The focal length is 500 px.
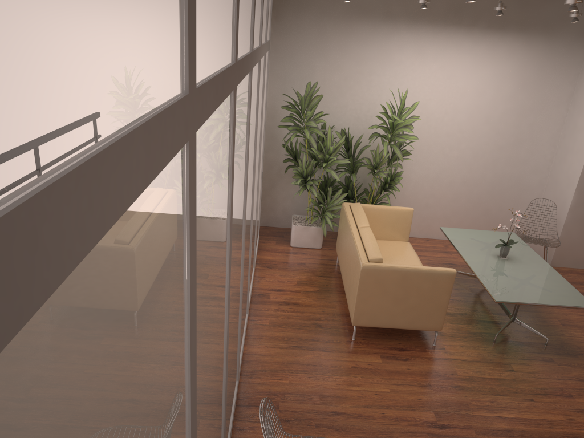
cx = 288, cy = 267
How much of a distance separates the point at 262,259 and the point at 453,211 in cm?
295

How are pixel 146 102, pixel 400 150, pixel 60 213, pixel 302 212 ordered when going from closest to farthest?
pixel 60 213 → pixel 146 102 → pixel 400 150 → pixel 302 212

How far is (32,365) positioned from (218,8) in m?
1.32

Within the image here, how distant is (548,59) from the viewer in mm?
6355

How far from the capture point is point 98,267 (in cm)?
61

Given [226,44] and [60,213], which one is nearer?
[60,213]

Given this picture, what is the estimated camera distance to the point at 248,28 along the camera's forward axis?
2.63 metres

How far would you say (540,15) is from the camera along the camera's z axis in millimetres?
6140

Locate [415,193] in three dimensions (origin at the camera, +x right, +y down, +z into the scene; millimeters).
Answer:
(1798, -1050, 7116)

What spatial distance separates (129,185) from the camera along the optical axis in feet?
2.26

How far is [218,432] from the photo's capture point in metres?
2.50

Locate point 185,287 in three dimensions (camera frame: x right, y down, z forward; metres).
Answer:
(-0.25, 0.05, 1.24)

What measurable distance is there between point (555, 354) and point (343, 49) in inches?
169

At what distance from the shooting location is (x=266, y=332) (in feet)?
15.7

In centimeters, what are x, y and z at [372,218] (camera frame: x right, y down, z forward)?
(101, -59, 604)

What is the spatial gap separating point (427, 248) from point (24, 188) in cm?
698

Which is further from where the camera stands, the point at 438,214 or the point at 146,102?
the point at 438,214

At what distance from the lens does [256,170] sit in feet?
15.7

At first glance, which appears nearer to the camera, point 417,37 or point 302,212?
point 417,37

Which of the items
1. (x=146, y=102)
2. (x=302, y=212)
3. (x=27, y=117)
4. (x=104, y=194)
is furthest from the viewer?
(x=302, y=212)

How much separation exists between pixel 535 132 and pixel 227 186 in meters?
6.05

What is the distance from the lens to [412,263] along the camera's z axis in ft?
18.1

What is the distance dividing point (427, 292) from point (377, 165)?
2132mm
